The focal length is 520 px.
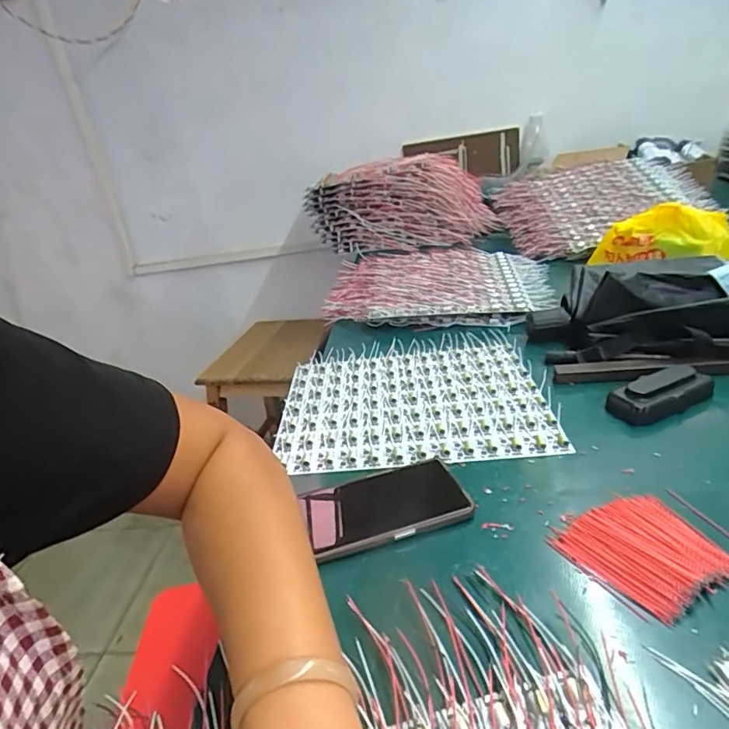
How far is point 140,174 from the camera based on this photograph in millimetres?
1458

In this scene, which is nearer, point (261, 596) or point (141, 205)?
point (261, 596)

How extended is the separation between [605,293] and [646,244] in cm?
23.7

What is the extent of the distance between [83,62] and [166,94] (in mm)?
198

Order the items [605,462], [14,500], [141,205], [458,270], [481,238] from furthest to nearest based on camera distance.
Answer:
1. [141,205]
2. [481,238]
3. [458,270]
4. [605,462]
5. [14,500]

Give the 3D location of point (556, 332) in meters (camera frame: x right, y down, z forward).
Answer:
(0.252, -0.042, 0.675)

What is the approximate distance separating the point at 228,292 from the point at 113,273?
334mm

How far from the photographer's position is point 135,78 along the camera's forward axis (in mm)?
1327

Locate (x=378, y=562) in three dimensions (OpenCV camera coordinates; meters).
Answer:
(0.011, 0.151, 0.394)

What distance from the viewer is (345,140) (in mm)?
1479

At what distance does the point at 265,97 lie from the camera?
1401mm

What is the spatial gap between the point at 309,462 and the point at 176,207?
1.256 metres

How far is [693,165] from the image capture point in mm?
1102

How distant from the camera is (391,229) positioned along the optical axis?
1.184m

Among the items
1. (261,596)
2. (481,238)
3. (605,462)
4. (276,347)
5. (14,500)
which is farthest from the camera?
(276,347)

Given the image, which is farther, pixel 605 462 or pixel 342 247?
pixel 342 247

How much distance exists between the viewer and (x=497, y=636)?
0.325m

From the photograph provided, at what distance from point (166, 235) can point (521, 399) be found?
1.311 m

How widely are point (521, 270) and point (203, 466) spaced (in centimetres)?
73.7

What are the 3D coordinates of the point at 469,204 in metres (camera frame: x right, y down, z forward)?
(0.242, -0.369, 1.186)

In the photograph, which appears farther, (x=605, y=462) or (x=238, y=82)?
(x=238, y=82)

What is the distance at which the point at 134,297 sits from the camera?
5.152 ft

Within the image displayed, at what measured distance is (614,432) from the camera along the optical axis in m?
0.505
